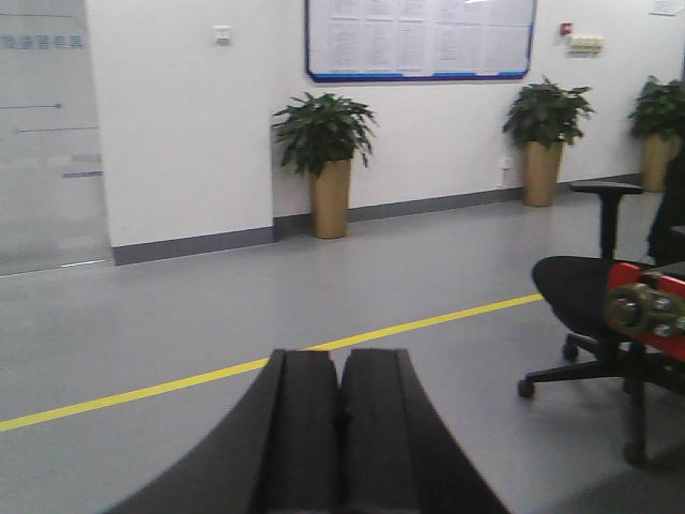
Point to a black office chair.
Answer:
(589, 311)

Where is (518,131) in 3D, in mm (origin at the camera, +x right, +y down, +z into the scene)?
(1396, -759, 3928)

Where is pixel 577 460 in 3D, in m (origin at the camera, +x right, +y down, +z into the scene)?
(0.670, 0.618, 1.439)

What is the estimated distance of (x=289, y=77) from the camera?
3355 mm

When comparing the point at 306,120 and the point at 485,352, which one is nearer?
the point at 485,352

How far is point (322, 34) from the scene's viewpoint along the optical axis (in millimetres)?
3343

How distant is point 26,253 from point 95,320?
0.914m

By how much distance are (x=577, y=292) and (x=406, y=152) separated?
233.8 centimetres

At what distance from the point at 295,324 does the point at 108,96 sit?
1.628 meters

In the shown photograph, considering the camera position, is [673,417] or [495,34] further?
[495,34]

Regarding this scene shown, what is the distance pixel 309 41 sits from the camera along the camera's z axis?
3.332 metres

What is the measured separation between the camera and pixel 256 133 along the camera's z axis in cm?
319.2

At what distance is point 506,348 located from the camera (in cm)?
203.4

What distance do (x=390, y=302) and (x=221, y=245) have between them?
1281 mm

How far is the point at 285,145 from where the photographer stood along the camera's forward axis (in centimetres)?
337.2

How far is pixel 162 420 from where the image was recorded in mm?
1648

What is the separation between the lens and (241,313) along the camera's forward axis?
2394mm
